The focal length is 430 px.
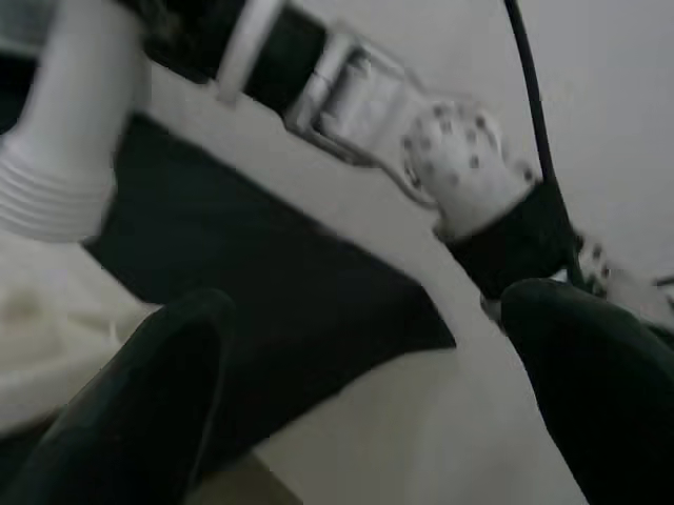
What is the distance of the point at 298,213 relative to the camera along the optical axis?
2.611 feet

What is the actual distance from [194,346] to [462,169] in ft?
0.562

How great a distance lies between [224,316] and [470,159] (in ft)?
0.528

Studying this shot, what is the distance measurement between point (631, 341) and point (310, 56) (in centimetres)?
18.8

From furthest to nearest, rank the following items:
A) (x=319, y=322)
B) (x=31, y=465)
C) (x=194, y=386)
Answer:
(x=319, y=322) → (x=194, y=386) → (x=31, y=465)

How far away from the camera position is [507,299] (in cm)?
10.3

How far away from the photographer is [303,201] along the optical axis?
2.784ft

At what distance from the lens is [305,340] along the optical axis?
1.471ft

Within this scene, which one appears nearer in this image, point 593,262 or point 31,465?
point 31,465

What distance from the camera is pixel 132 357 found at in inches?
2.70

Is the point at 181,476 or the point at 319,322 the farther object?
the point at 319,322

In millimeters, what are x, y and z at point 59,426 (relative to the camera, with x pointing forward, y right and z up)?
(61, -40, -25)

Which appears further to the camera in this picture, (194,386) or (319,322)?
(319,322)

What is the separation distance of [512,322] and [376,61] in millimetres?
163

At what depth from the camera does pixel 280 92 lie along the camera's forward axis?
214mm

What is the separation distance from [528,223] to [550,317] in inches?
5.57

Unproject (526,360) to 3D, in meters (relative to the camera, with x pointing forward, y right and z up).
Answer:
(0.096, 0.041, -0.024)

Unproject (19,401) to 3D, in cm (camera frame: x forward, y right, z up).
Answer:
(25.1, -18.9, -8.7)

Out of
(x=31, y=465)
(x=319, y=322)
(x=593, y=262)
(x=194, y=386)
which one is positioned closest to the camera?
(x=31, y=465)

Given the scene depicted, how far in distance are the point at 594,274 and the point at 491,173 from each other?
8.3 cm

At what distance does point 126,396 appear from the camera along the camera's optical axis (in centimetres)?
6.3

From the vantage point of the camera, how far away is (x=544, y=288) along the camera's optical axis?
0.091 m

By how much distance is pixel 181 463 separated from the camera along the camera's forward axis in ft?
0.247
